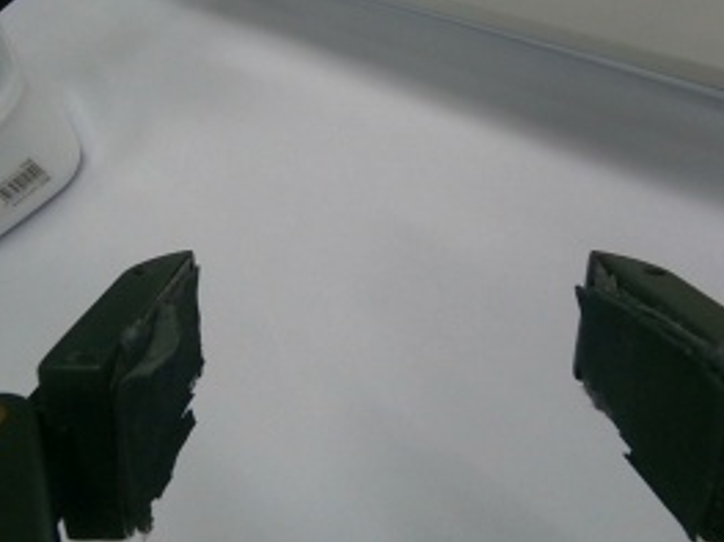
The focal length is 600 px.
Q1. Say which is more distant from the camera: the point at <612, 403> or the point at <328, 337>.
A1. point at <328, 337>

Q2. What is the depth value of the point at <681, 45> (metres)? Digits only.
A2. 0.232

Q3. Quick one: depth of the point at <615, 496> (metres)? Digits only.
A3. 0.181

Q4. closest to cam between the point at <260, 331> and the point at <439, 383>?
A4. point at <439, 383>

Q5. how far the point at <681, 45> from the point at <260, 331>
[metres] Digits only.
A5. 0.199

